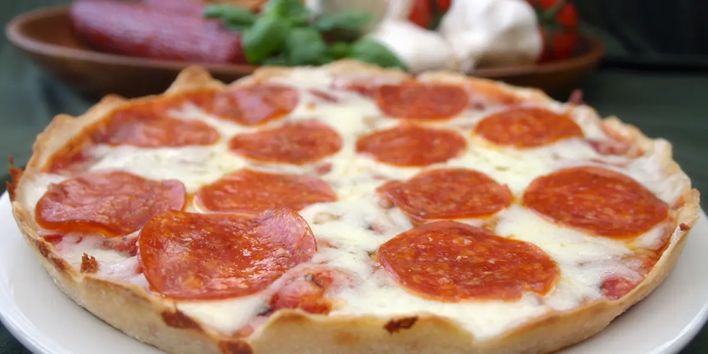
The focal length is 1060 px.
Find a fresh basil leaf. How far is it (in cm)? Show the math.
Position in the image: (374, 53)
Edge pixels: (351, 46), (405, 64)
Size in the image = sqrt((405 - 351)^2 + (64 - 46)^2) = 57 px
Actual size: about 3.2 cm
Distance = focal length * actual size / size in the image = 1060 * 3.2 / 57 = 59.5 cm
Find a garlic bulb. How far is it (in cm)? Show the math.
Position in the image: (415, 45)
Edge pixels: (376, 28), (457, 65)
Size in the image = sqrt((457 - 376)^2 + (65 - 28)^2) = 89 px
Actual size: about 5.3 cm
Distance = focal length * actual size / size in the image = 1060 * 5.3 / 89 = 63.1 cm
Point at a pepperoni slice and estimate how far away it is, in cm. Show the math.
Position in the image: (466, 263)
Edge pixels: (376, 253), (559, 273)
Size in the image = sqrt((559 - 376)^2 + (273 - 253)^2) = 184 px
Actual size: about 7.0 cm
Distance = focal length * actual size / size in the image = 1060 * 7.0 / 184 = 40.3 cm
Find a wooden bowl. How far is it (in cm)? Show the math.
Position in the image: (154, 74)
Edge pixels: (10, 39), (583, 74)
Size in the image = sqrt((583 - 10)^2 + (74 - 39)^2) = 574 px
Actual size: about 33.4 cm
Distance = focal length * actual size / size in the image = 1060 * 33.4 / 574 = 61.7 cm
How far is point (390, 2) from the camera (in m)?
0.667
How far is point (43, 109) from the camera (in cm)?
66.1
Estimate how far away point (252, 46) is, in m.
0.610
